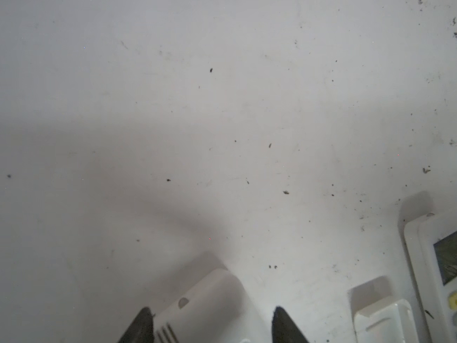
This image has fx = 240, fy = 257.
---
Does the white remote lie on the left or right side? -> right
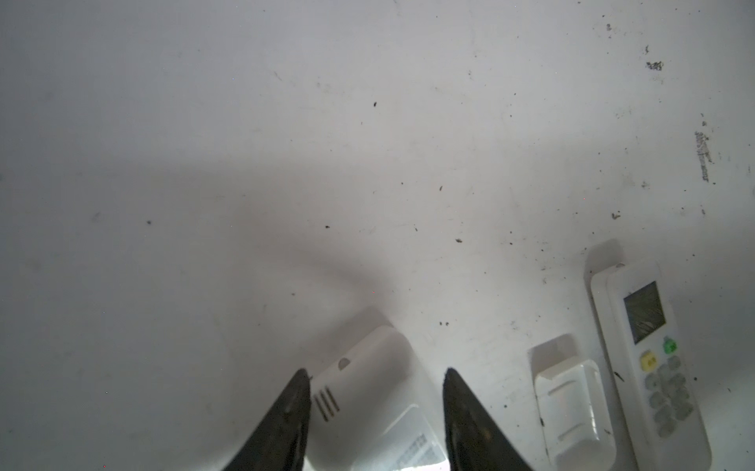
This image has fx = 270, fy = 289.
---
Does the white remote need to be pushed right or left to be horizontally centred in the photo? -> left
